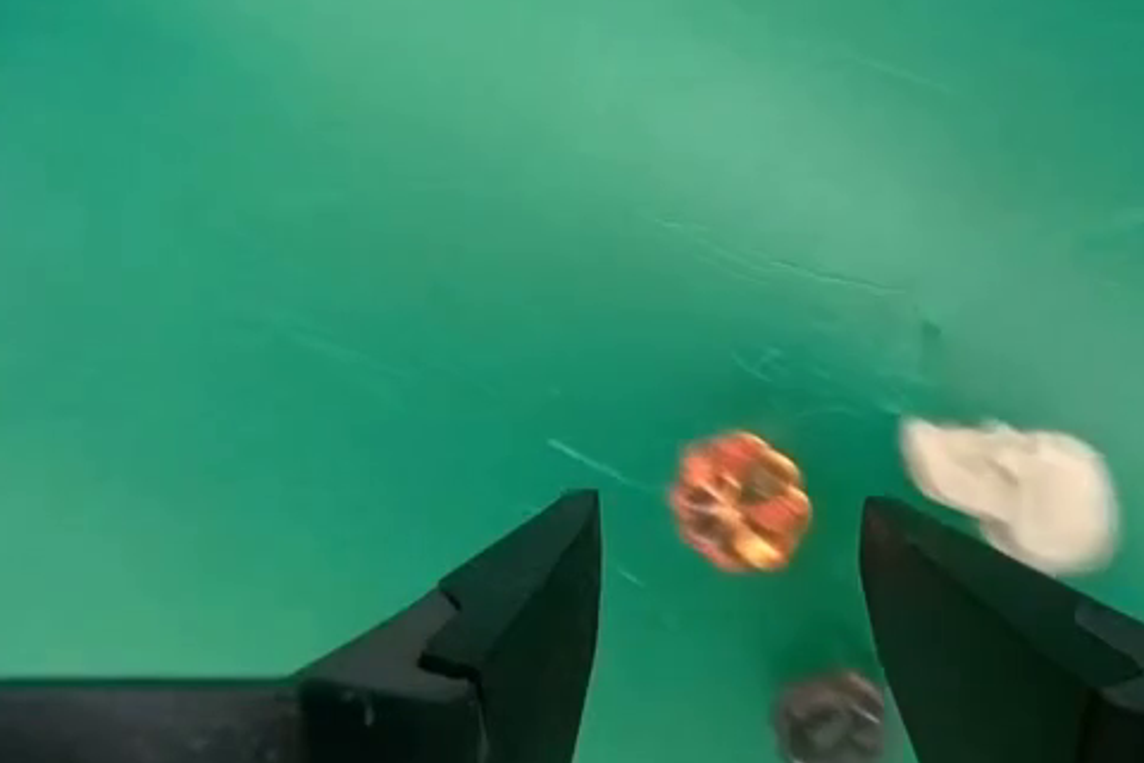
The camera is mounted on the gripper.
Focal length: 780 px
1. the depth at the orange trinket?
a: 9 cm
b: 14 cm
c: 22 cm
b
